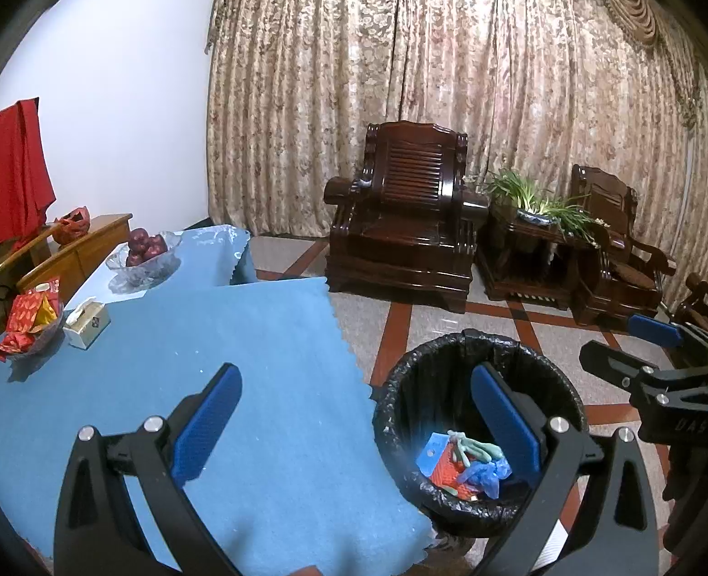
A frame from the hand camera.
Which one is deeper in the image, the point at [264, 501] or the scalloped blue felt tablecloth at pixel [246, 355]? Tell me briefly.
The scalloped blue felt tablecloth at pixel [246, 355] is the more distant one.
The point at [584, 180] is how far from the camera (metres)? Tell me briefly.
Somewhere near 1.49 m.
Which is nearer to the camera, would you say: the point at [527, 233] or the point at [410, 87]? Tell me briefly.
The point at [527, 233] is closest.
